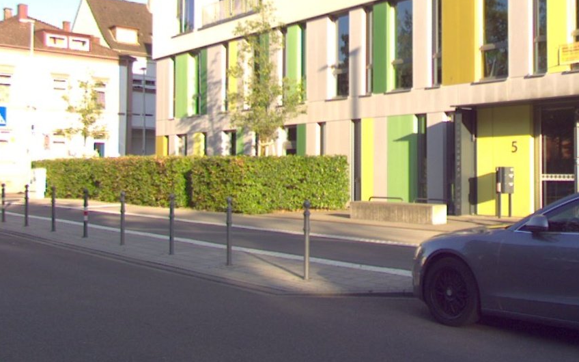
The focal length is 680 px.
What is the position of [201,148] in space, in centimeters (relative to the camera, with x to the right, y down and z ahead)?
(-388, -145, 3141)

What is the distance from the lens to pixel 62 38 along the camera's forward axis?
53.3m

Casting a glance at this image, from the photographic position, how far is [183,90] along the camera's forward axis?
107 ft

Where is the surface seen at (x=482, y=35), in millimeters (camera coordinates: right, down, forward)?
(5577, -4099, 18999)

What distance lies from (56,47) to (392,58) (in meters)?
34.9

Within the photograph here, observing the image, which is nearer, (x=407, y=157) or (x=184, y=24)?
(x=407, y=157)

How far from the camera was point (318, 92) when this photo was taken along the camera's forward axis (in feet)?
80.1

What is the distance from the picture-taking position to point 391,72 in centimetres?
2177

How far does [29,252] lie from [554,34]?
13.1m

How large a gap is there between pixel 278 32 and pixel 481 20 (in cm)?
694

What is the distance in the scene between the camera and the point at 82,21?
59.2 m

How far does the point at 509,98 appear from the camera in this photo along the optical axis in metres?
17.8

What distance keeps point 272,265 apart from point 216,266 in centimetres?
92

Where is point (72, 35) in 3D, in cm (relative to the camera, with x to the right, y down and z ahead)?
(-1831, -1218, 6084)

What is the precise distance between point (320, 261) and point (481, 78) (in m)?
9.96

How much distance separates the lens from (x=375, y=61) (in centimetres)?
2199

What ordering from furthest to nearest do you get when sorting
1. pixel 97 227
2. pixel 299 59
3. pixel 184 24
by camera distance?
pixel 184 24, pixel 299 59, pixel 97 227

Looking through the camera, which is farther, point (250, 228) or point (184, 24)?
point (184, 24)

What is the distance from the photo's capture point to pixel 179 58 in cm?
3267

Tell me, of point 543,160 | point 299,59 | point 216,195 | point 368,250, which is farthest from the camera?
point 299,59

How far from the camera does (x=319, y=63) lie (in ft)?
80.0

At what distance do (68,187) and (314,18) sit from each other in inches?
566

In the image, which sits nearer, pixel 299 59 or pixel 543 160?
pixel 543 160
